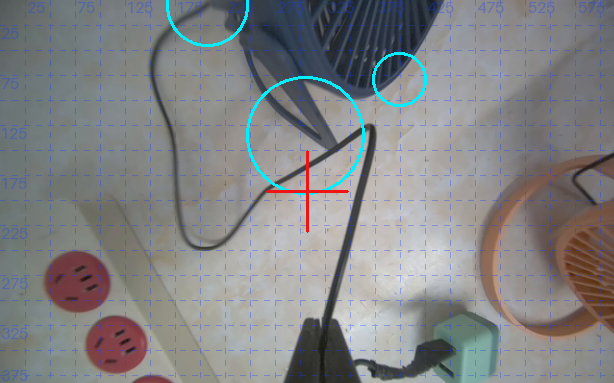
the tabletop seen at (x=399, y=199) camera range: 17.3 cm
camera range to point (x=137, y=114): 15.1 cm
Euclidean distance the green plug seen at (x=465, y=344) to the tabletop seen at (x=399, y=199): 11.0 cm
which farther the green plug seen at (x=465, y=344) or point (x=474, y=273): point (x=474, y=273)
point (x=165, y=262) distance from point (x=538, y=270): 31.4 cm
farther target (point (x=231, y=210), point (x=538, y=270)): point (x=538, y=270)
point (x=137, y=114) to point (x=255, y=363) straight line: 20.0 cm
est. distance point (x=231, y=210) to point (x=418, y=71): 17.4 cm
